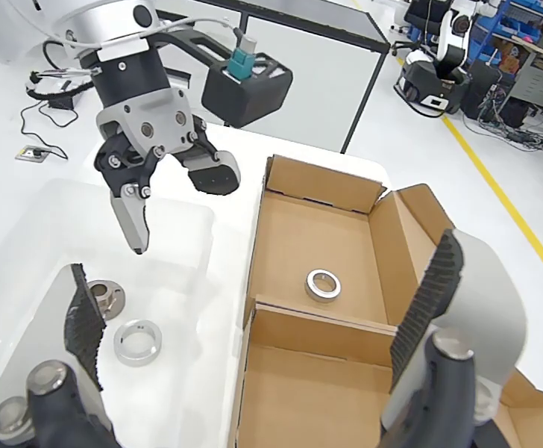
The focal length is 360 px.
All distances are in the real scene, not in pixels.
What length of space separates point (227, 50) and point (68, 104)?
2.343 m

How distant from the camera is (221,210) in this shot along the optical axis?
59.0cm

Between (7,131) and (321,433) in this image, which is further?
(7,131)

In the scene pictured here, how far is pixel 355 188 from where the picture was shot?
657 millimetres

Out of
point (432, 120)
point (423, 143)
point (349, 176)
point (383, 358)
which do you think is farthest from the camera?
point (432, 120)

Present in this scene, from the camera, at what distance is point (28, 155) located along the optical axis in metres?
1.796

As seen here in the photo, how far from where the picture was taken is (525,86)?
3.674m

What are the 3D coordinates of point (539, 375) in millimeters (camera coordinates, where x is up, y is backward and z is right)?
(-646, -1443, 1138)

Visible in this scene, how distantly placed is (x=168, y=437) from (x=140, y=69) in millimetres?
325

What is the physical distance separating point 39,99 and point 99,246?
2.217 meters

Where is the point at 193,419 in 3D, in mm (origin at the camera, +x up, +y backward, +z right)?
(-195, -347, -81)

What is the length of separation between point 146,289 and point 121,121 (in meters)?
0.239

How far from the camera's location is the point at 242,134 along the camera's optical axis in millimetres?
789

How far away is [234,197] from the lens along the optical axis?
621 mm

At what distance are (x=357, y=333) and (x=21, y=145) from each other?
207.1cm

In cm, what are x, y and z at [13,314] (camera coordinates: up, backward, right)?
(-9.8, -38.0, -28.2)

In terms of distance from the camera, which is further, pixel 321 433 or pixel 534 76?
pixel 534 76

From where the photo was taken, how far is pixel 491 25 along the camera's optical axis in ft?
13.241

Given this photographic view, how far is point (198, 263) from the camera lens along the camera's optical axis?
496 mm

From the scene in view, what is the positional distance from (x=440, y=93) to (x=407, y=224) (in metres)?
3.286

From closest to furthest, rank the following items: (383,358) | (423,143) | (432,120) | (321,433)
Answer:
(321,433), (383,358), (423,143), (432,120)

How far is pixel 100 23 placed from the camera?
24.9 cm
